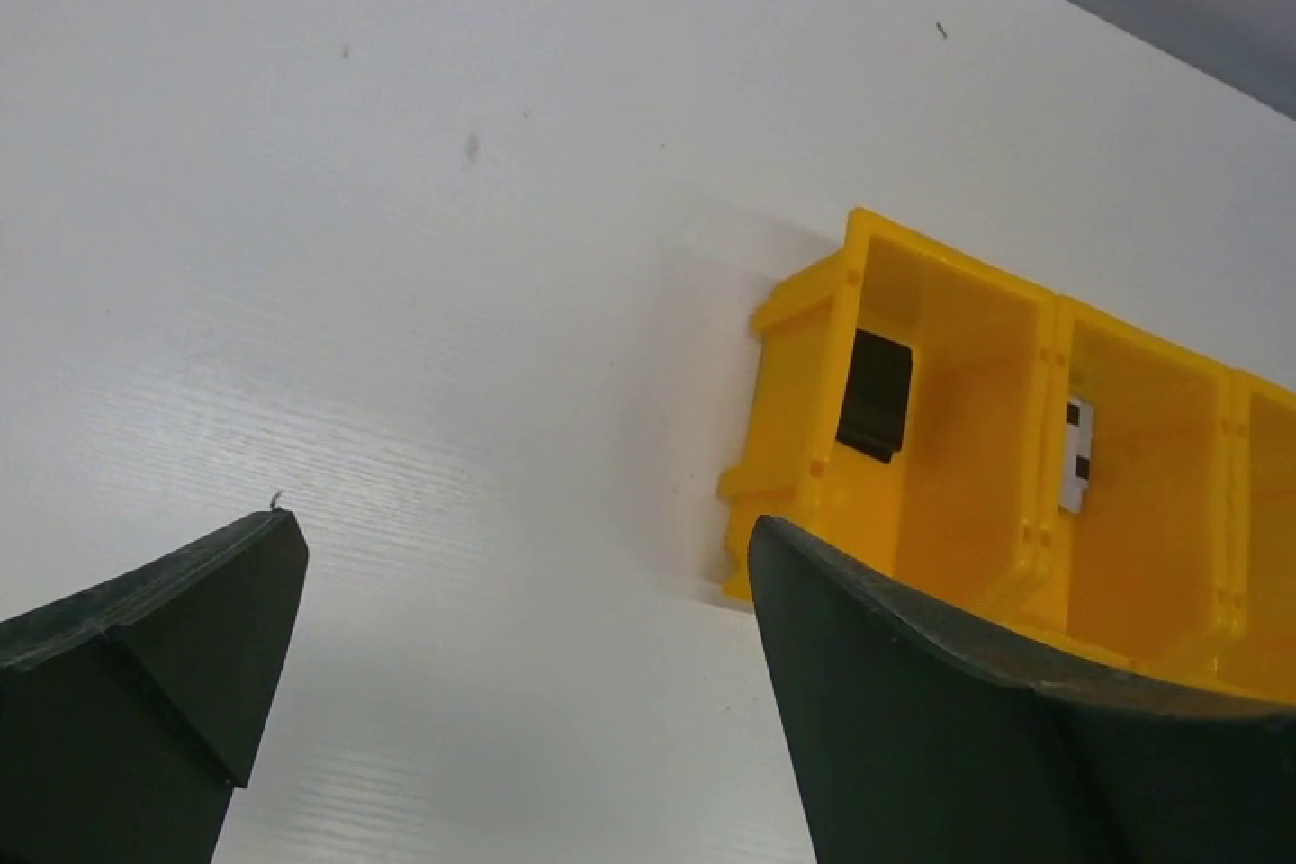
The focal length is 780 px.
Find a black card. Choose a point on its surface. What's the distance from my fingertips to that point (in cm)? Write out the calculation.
Where the fingertips would meet: at (522, 528), depth ≈ 14.9 cm
Black card: at (873, 393), depth ≈ 41.6 cm
Ahead = object depth - fingertip depth = 41.6 - 14.9 = 26.7 cm
Right of the fingertips ≈ 17.9 cm
Down from the fingertips ≈ -4.2 cm
Total distance = √(ahead² + right² + down²) = √(26.7² + 17.9² + (-4.2)²) = 32.4 cm
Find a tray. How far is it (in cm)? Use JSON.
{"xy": [782, 432], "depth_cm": 35.5}
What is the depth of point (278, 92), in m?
0.36
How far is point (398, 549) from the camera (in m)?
0.34
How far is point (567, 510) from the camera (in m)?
0.36
